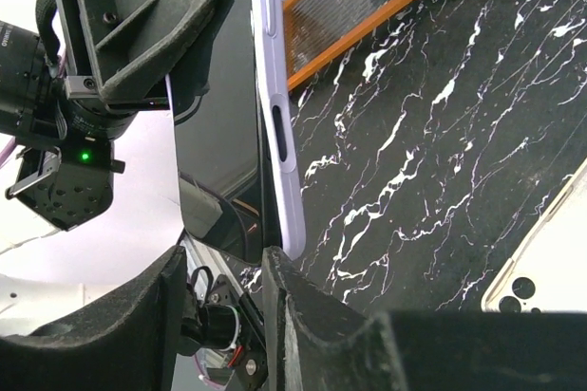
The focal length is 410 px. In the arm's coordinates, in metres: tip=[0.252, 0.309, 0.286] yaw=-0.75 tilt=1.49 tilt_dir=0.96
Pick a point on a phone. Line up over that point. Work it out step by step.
Phone: at (227, 92)
Going straight down, the gripper lands at: (559, 339)
Offset right in the picture ≈ 0.025 m (measured in the arm's xy plane; from this camera angle, the point appears left of the landing spot)
Offset up in the picture ≈ 0.052 m
Picture right, in the arm's axes = (cos(yaw), sin(yaw)) = (cos(-0.75), sin(-0.75)) = (0.732, -0.682)
Picture up, in the arm's axes = (-sin(yaw), cos(yaw)) = (0.682, 0.732)
Move = offset right × picture right + offset up × picture up = 0.025 × (0.732, -0.682) + 0.052 × (0.682, 0.732) = (0.054, 0.021) m
Target = tip + move = (0.252, 0.309) + (0.054, 0.021) = (0.306, 0.330) m
Distance to move = √(0.054² + 0.021²) = 0.058 m
Already lined up (within 0.02 m)? 0.058 ≥ 0.02, so no
